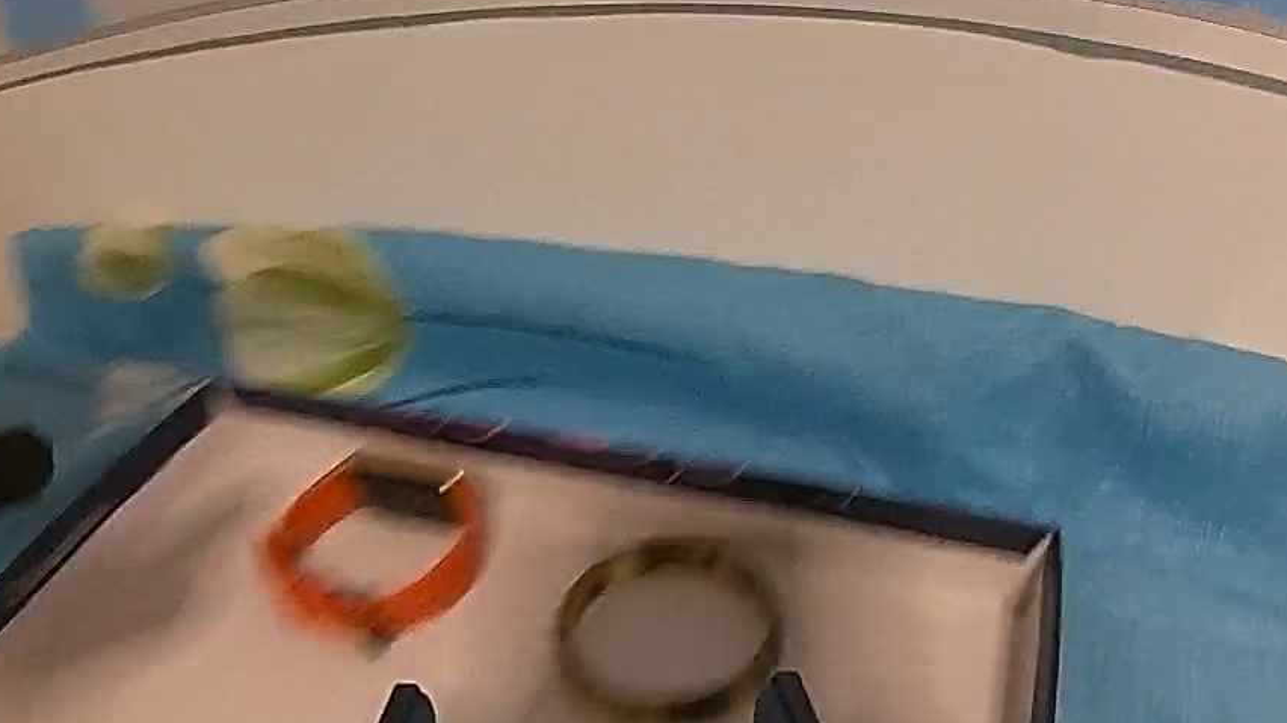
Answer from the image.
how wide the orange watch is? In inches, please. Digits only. 3
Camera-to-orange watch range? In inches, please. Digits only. 12
